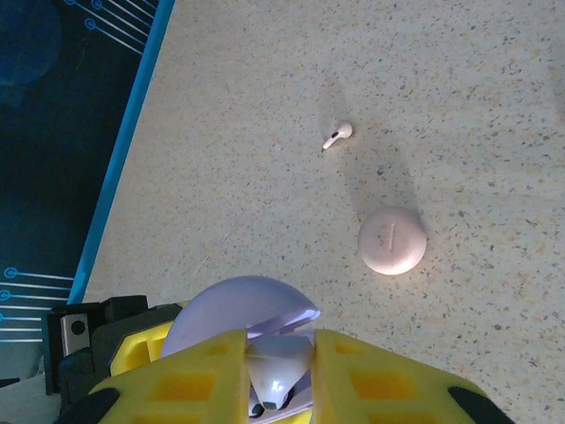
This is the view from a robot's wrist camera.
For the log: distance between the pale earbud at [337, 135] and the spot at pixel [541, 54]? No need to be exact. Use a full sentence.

Taking depth into account, the pale earbud at [337, 135] and the spot at pixel [541, 54] are 15 cm apart.

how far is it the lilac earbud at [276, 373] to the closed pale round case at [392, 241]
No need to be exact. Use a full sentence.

A string stretched from the lilac earbud at [276, 373] to the closed pale round case at [392, 241] would measure 19 cm.

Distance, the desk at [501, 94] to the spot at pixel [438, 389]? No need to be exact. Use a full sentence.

distance from the desk at [501, 94] to the spot at pixel [438, 389] is roughly 25 cm

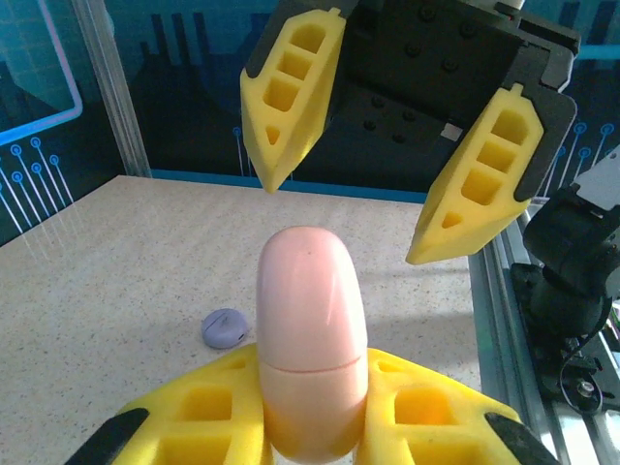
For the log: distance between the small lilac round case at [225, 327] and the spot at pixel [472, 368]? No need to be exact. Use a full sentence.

Taking depth into account, the small lilac round case at [225, 327] and the spot at pixel [472, 368] are 26 cm apart.

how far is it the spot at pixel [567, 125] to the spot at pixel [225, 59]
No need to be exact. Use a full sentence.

A string stretched from the spot at pixel [567, 125] to the spot at pixel [225, 59] would measure 67 cm.

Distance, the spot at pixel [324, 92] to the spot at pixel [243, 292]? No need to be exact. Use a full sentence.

distance from the spot at pixel [324, 92] to the spot at pixel [243, 292] is roughly 37 cm

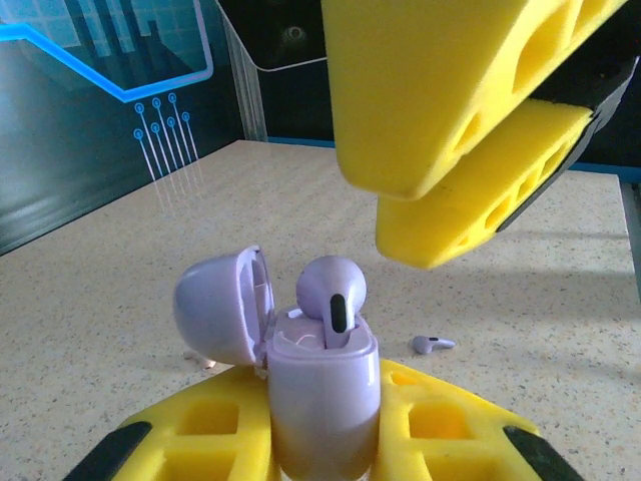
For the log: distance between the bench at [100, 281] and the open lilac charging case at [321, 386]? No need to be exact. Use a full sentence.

Taking depth into account, the bench at [100, 281] and the open lilac charging case at [321, 386] are 46 cm apart.

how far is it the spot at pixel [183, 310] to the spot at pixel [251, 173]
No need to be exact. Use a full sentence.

A string stretched from the spot at pixel [183, 310] to the spot at pixel [251, 173] would measure 65 cm.

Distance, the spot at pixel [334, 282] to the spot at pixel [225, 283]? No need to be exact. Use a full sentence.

distance from the spot at pixel [334, 282] to the spot at pixel [225, 283] is roughly 3 cm

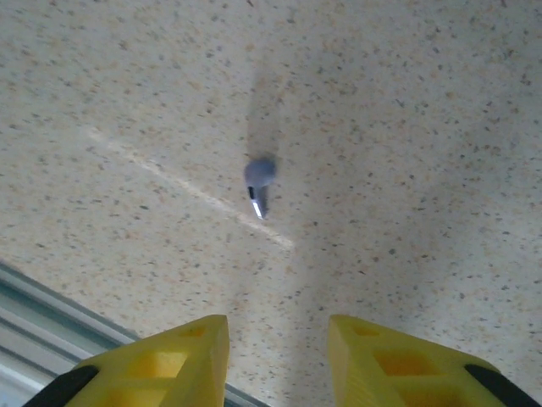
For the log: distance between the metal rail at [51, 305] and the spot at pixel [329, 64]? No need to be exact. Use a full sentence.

Taking depth into account, the metal rail at [51, 305] and the spot at pixel [329, 64] are 25 cm apart.

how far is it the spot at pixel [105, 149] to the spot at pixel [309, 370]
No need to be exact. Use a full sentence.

A string stretched from the spot at pixel [105, 149] to the spot at pixel [309, 370] would measure 19 cm.

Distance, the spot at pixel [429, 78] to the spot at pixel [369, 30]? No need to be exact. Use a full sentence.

distance from the spot at pixel [429, 78] to the spot at pixel [369, 30] is roughly 4 cm

